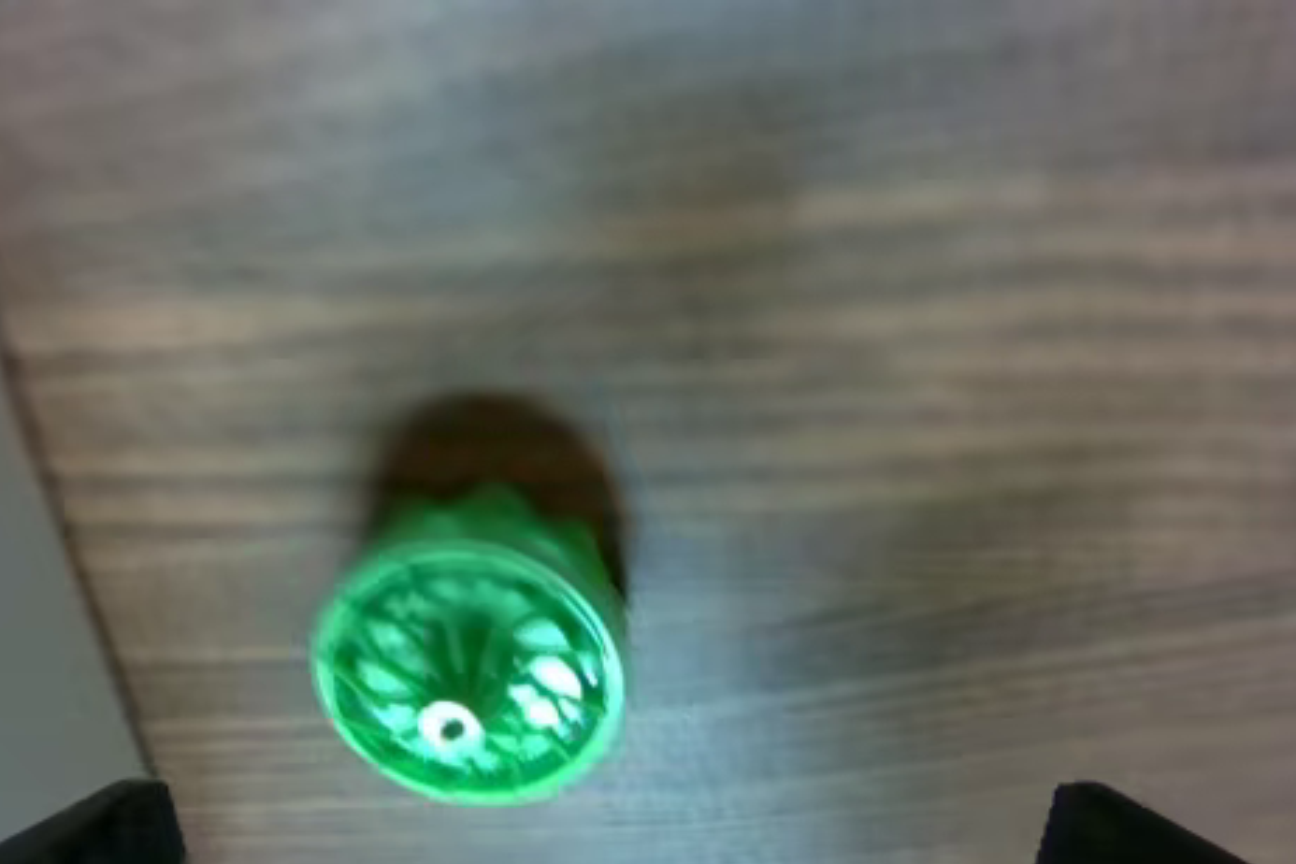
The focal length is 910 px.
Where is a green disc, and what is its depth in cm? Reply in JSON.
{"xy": [469, 649], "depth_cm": 14.3}
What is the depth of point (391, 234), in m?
0.144
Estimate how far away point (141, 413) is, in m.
0.157
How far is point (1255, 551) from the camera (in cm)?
15.9
